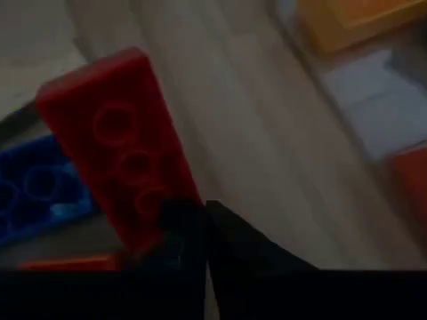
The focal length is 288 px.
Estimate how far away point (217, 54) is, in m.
0.140
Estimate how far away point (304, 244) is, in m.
0.125
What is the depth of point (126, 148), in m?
0.081
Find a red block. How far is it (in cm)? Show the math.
Location: (116, 142)
Edge pixels: (84, 66), (156, 218)
Size in the image = √((156 - 84)² + (218 - 66)²) = 168 px
Real size ≈ 5.0 cm
Distance = focal length · real size / size in the image = 288 · 5.0 / 168 = 8.6 cm
